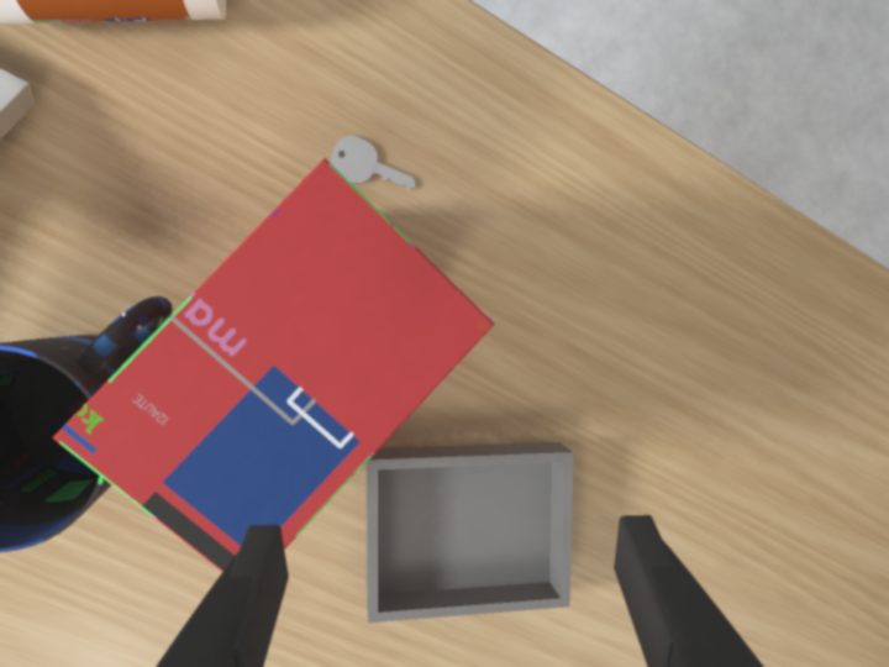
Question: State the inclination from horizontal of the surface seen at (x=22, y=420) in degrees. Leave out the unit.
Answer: 0

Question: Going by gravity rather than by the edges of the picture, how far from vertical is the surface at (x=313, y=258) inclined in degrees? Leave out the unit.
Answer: 90

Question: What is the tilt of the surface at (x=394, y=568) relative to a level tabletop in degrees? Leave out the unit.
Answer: 0

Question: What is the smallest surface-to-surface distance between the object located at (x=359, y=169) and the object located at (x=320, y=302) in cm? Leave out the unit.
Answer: 2.1

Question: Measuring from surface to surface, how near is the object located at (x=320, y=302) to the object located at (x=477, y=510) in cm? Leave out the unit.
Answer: 3.2

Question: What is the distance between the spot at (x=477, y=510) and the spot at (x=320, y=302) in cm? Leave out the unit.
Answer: 22.8

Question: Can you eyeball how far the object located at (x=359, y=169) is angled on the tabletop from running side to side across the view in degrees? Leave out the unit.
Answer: 22

